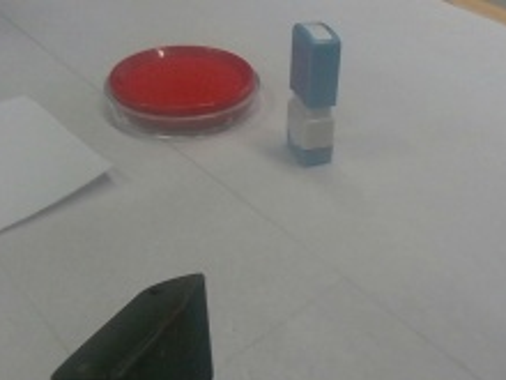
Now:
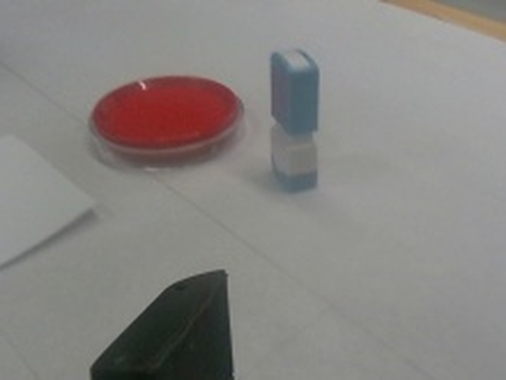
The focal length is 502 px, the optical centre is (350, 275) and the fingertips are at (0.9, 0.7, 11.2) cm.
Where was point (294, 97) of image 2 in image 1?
[315, 70]
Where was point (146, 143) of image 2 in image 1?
[161, 111]
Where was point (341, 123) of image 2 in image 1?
[358, 100]
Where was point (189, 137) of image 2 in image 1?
[205, 106]
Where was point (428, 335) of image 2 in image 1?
[439, 310]
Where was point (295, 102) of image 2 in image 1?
[315, 75]
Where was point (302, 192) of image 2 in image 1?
[316, 166]
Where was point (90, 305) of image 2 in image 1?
[105, 266]
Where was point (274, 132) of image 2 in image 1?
[291, 105]
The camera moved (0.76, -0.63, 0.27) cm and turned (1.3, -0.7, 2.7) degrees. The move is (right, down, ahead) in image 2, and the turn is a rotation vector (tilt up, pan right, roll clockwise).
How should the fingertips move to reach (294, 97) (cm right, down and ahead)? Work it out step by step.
Same point in image 1: (315, 70)
Lens distortion: small
Corrected for the turn = (315, 70) rotated by (-1.3, 0.7, -2.7) degrees = (312, 85)
Shift in x = 312 - 294 = 18 px
Pixels from centre = 312 - 350 = -38 px
Depth = (focal length × move right - pixels from centre × move ahead) / shift = (502 × 0.76 - (-38) × 0.27) / 18 = (381.52 - (-10.26)) / 18 = 391.78 / 18 = 21.8 cm
Right of the camera = (x - centre x) × depth / focal length = (294 - 350) × 21.8 / 502 = -2.4 cm
Down from the camera = (y - centre y) × depth / focal length = (97 - 275) × 21.8 / 502 = -7.7 cm
Offset = (right, down, depth) - fingertips = (-2.4, -7.7, 21.8) - (0.9, 0.7, 11.2) = (-3.3, -8.4, 10.6) cm
Between the fingers? no
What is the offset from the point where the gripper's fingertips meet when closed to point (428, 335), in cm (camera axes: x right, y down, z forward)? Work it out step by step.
Same point in image 1: (439, 310)
Lens distortion: small
Corrected for the turn = (439, 310) rotated by (-1.3, 0.7, -2.7) degrees = (447, 317)
Shift in x = 447 - 428 = 19 px
Pixels from centre = 447 - 350 = 97 px
Depth = (focal length × move right - pixels from centre × move ahead) / shift = (502 × 0.76 - 97 × 0.27) / 19 = (381.52 - 26.19) / 19 = 355.33 / 19 = 18.7 cm
Right of the camera = (x - centre x) × depth / focal length = (428 - 350) × 18.7 / 502 = 2.9 cm
Down from the camera = (y - centre y) × depth / focal length = (335 - 275) × 18.7 / 502 = 2.2 cm
Offset = (right, down, depth) - fingertips = (2.9, 2.2, 18.7) - (0.9, 0.7, 11.2) = (2.0, 1.5, 7.5) cm
Between the fingers? no
